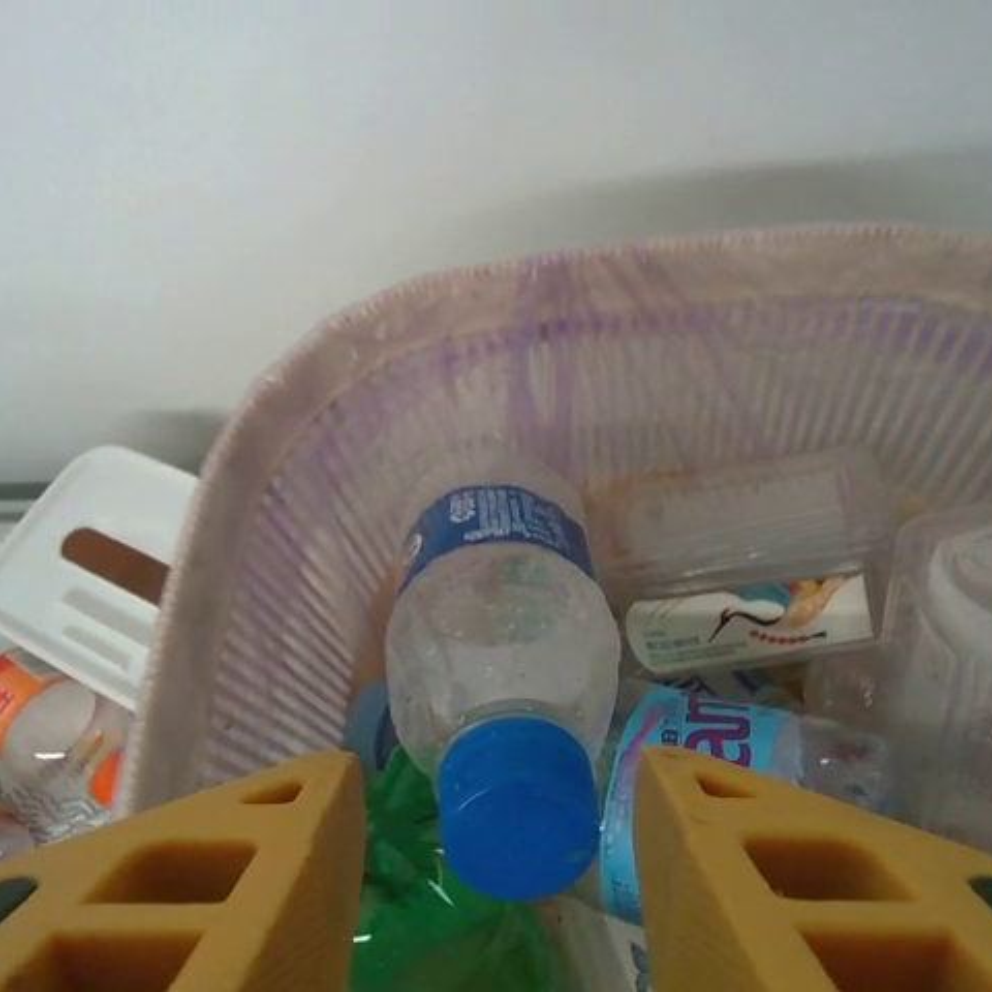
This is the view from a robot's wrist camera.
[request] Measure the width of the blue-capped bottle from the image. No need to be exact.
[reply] Looks like 5 cm.
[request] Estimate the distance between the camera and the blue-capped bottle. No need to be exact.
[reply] Looks like 18 cm.
